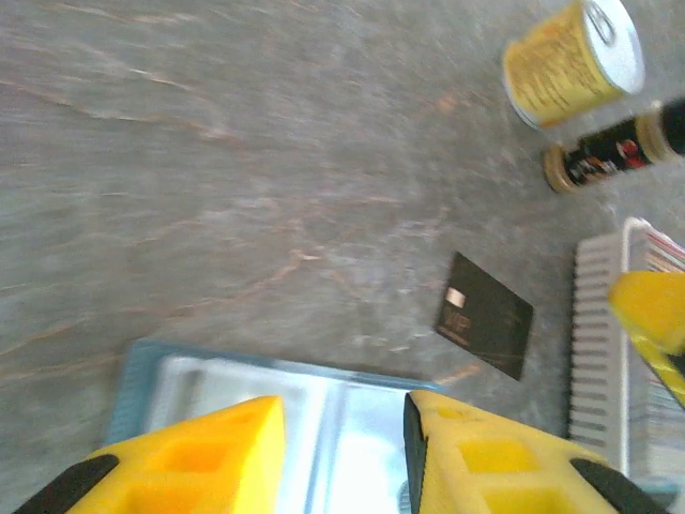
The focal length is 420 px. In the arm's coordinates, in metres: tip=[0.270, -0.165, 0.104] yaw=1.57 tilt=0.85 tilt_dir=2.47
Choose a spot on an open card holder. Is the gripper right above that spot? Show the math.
Open card holder: pixel (214, 391)
Where the gripper would land: (222, 381)
Offset right in the picture ≈ -0.002 m
Offset up in the picture ≈ -0.004 m
Picture right, in the arm's axes = (cos(yaw), sin(yaw)) = (cos(1.57), sin(1.57)) = (0.001, 1.000)
Picture up, in the arm's axes = (-sin(yaw), cos(yaw)) = (-1.000, 0.001)
Move = offset right × picture right + offset up × picture up = -0.002 × (0.001, 1.000) + (-0.004) × (-1.000, 0.001) = (0.004, -0.002) m
Goal = tip + move = (0.270, -0.165) + (0.004, -0.002) = (0.274, -0.167) m
Distance to move = √(0.004² + (-0.002)²) = 0.004 m
Lined up (within 0.02 m)? 0.004 < 0.02, so yes
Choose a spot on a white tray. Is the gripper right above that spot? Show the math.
White tray: pixel (599, 321)
Where the gripper would land: (222, 381)
Offset right in the picture ≈ 0.262 m
Offset up in the picture ≈ 0.022 m
Picture right, in the arm's axes = (cos(yaw), sin(yaw)) = (cos(1.57), sin(1.57)) = (0.001, 1.000)
Picture up, in the arm's axes = (-sin(yaw), cos(yaw)) = (-1.000, 0.001)
Move = offset right × picture right + offset up × picture up = 0.262 × (0.001, 1.000) + 0.022 × (-1.000, 0.001) = (-0.022, 0.262) m
Goal = tip + move = (0.270, -0.165) + (-0.022, 0.262) = (0.248, 0.097) m
Distance to move = √((-0.022)² + 0.262²) = 0.263 m
Lined up (within 0.02 m)? 0.263 ≥ 0.02, so no
